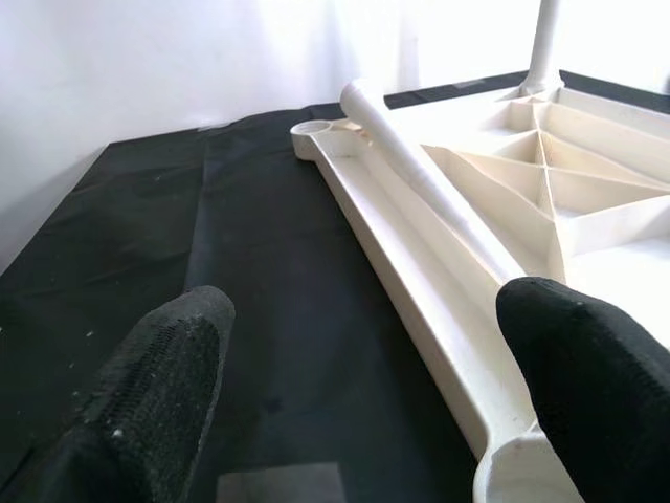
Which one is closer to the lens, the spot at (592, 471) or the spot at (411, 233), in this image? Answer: spot at (592, 471)
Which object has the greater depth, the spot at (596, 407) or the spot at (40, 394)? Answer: spot at (40, 394)
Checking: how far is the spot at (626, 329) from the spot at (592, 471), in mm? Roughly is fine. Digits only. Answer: 24
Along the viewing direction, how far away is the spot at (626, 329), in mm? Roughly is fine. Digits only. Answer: 68
